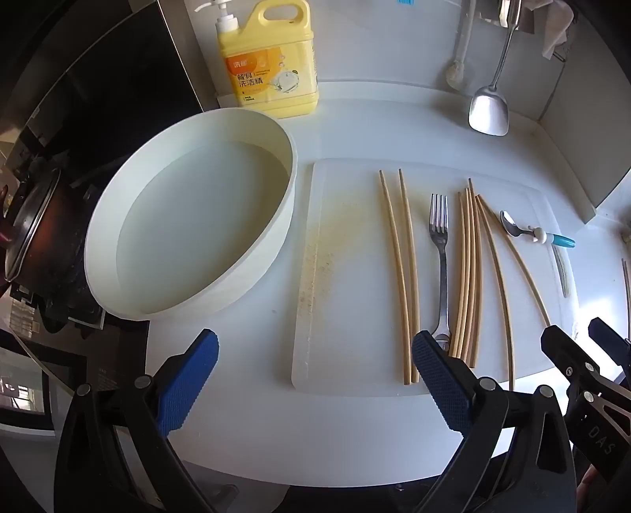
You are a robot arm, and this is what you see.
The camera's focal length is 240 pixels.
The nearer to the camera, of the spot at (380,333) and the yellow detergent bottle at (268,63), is the spot at (380,333).
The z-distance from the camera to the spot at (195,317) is 20.0 centimetres.
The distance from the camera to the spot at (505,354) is 18.0 centimetres.
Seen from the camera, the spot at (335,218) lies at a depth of 25.8 centimetres.
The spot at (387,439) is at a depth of 17.0 centimetres.
